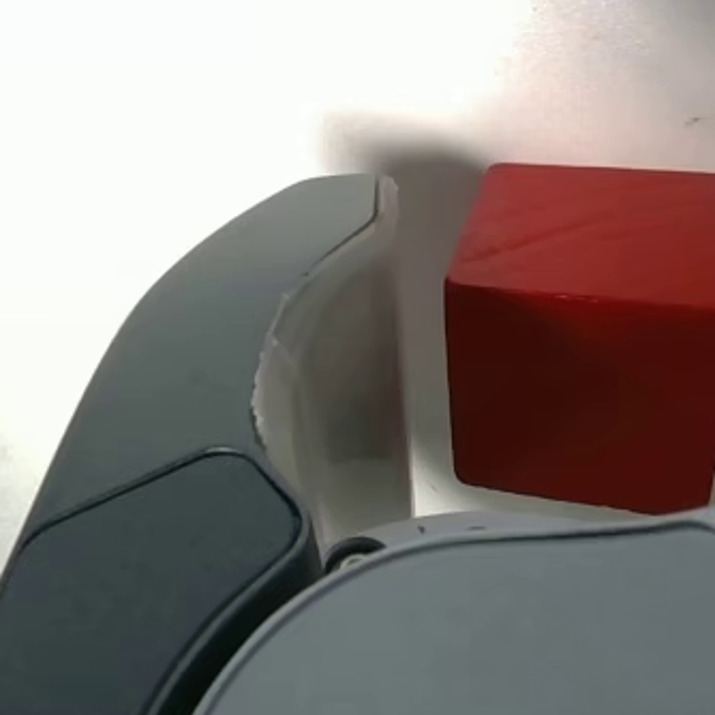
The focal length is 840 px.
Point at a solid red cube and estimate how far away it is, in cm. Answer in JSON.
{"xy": [594, 277], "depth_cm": 11.8}
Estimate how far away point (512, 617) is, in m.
0.055
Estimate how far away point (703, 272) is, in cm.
11.6
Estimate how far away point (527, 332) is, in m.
0.119
